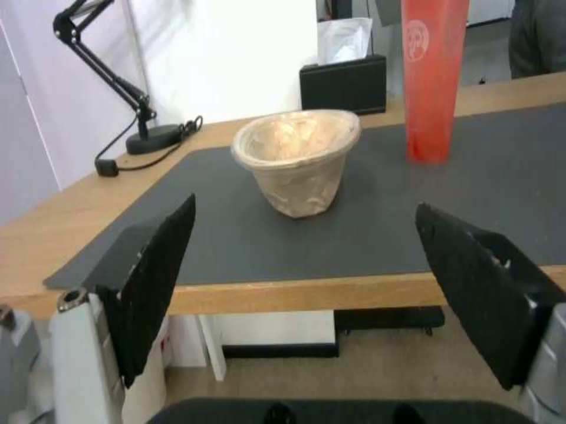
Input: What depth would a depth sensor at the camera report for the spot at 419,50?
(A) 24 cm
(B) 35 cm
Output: (B) 35 cm
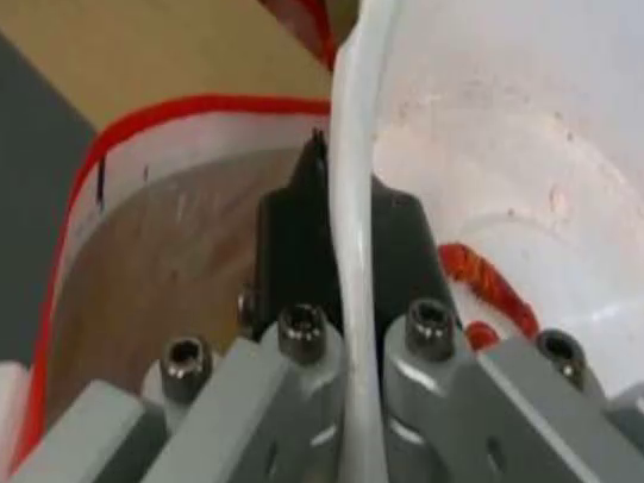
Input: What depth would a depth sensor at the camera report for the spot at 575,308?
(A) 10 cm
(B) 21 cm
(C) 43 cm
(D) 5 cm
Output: (B) 21 cm
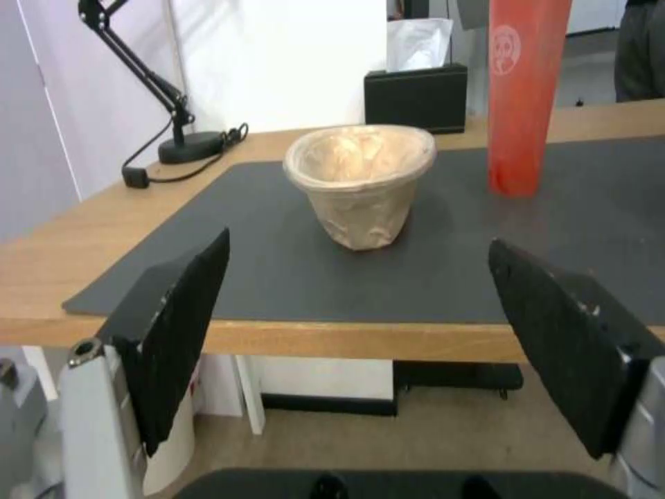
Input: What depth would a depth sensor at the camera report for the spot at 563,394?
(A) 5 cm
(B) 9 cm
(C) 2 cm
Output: (B) 9 cm
